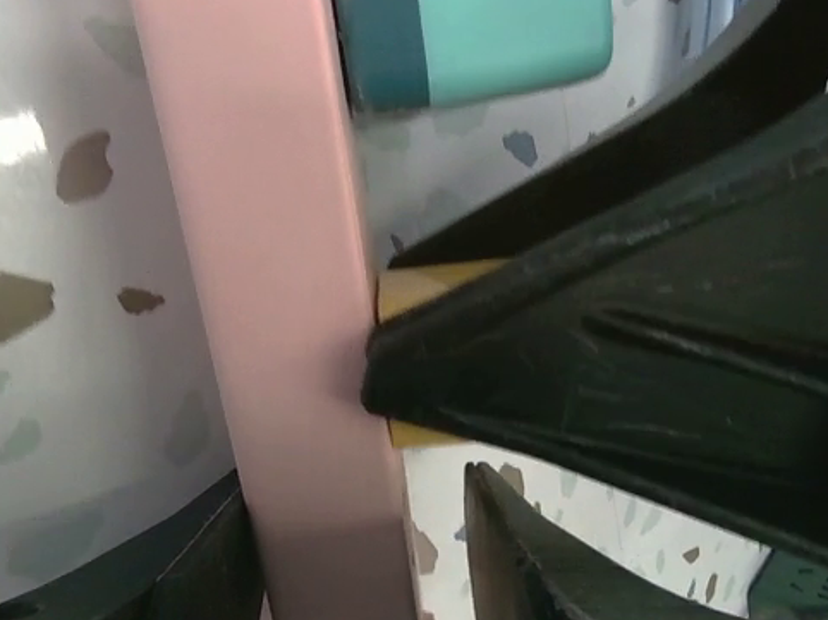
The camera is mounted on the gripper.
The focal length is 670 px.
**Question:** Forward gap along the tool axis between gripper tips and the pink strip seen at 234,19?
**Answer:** 1.4 cm

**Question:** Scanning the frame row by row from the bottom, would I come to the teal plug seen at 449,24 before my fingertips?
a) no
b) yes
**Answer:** a)

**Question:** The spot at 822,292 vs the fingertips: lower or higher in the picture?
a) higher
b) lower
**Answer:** a)

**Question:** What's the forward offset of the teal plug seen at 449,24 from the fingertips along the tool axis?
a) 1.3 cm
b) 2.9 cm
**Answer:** b)

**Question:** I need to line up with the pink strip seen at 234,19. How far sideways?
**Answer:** left by 1.5 cm

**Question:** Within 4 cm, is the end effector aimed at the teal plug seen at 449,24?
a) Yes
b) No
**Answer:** b)

